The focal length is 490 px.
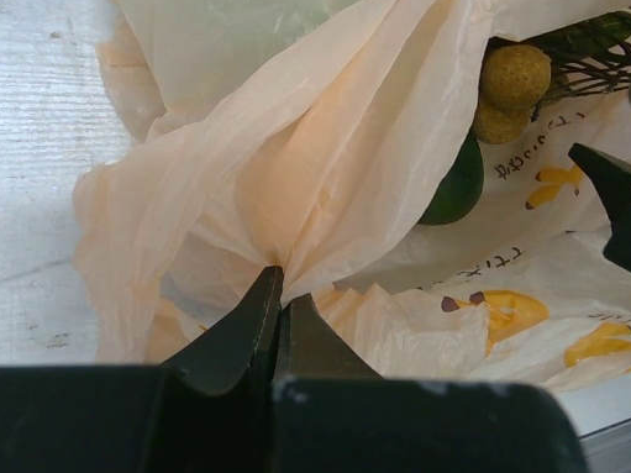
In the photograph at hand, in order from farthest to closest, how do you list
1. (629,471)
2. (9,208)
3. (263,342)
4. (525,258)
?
(629,471)
(525,258)
(9,208)
(263,342)

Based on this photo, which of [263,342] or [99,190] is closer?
[263,342]

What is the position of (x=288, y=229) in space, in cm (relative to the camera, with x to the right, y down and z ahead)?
(-0.8, -0.2, 14.4)

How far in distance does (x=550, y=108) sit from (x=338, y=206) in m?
0.22

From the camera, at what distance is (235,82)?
226 millimetres

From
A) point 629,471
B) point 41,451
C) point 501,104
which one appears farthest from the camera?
point 629,471

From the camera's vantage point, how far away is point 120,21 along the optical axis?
0.683 ft

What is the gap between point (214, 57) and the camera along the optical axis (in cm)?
22.2

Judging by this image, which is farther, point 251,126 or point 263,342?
point 251,126

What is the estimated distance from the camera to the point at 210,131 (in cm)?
15.5

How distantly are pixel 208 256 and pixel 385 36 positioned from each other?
0.333 feet

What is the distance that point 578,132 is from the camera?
294 millimetres

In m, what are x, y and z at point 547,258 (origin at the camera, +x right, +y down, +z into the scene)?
(0.135, 0.013, 0.286)

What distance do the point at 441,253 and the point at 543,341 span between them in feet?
0.23

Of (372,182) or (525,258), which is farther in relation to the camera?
(525,258)

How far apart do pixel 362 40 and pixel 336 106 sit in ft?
0.08

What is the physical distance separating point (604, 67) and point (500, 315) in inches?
5.94

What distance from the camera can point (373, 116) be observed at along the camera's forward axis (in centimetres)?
14.7

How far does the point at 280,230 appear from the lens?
14.6 centimetres

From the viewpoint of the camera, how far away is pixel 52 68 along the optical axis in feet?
0.65

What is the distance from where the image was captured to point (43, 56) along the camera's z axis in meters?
0.20

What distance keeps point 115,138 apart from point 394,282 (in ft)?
0.53

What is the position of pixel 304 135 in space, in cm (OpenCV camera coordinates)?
(-0.4, -3.1, 14.9)
